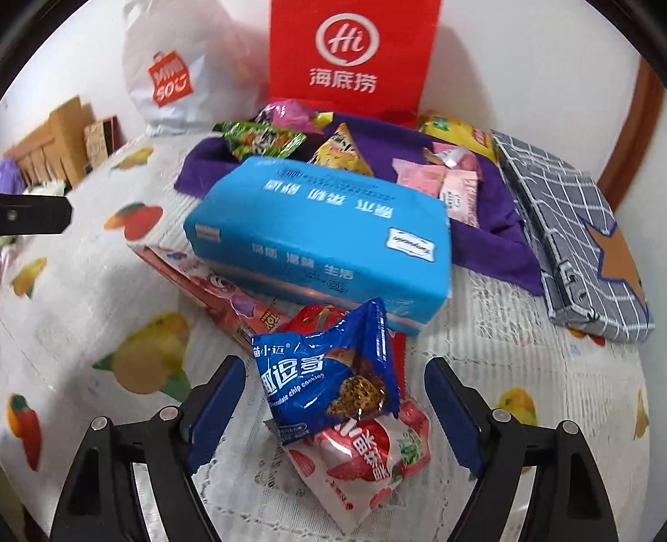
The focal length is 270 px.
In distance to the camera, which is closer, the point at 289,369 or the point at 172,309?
the point at 289,369

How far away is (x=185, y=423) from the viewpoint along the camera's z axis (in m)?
0.060

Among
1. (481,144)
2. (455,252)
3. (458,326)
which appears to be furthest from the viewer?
(481,144)

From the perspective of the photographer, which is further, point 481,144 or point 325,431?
point 481,144

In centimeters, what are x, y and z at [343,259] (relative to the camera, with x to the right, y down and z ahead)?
(0.5, -0.5, 12.9)

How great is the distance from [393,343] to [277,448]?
0.089m

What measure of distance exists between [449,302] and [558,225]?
0.167m

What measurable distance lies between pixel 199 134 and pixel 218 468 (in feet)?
1.443

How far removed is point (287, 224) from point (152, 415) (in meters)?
0.135

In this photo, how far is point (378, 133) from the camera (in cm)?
33.7

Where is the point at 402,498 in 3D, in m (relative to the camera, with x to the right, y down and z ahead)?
(0.035, 0.116, 0.097)

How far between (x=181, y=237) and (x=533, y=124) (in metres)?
0.588

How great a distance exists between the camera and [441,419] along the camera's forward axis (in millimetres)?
82

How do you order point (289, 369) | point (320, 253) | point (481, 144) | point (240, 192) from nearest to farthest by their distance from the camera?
point (289, 369), point (320, 253), point (240, 192), point (481, 144)

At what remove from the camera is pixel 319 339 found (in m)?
0.111

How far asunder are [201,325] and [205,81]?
36.3 cm

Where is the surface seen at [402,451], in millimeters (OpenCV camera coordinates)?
(32, 84, 102)

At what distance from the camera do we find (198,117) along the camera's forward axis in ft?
1.120

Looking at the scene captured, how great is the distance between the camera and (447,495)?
9.6 centimetres

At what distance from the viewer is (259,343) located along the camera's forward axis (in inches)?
4.46

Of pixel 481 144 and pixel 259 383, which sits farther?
pixel 481 144

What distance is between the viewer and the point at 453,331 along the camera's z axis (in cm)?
17.1

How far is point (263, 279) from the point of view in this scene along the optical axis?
0.519 ft
